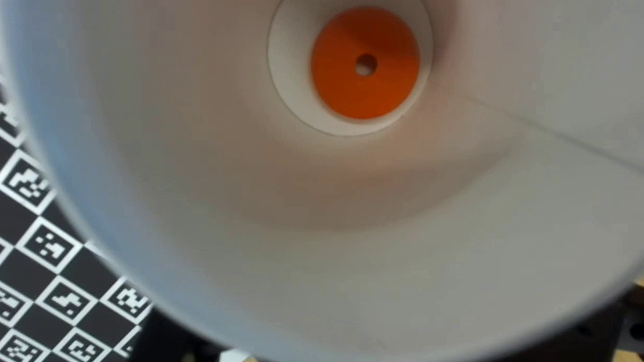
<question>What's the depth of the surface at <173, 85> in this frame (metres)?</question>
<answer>0.08 metres or so.</answer>
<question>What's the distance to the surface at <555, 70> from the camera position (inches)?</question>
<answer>That's 3 inches.</answer>
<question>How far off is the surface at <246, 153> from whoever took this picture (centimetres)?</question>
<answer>Looks like 10 centimetres.</answer>
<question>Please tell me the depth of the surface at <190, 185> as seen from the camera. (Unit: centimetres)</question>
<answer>7 centimetres from the camera.</answer>
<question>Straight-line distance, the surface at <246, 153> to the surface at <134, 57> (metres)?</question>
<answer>The distance is about 0.04 metres.</answer>
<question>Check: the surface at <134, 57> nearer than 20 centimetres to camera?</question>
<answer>yep</answer>
